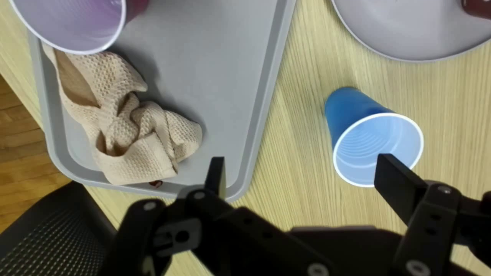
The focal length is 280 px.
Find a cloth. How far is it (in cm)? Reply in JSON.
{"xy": [144, 138], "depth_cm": 35.6}
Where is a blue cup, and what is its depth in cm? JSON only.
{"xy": [370, 130], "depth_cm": 37.0}
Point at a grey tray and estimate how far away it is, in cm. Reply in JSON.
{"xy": [201, 46], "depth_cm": 35.5}
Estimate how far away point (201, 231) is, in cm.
10.7
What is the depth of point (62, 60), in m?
0.325
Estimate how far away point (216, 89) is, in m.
0.383
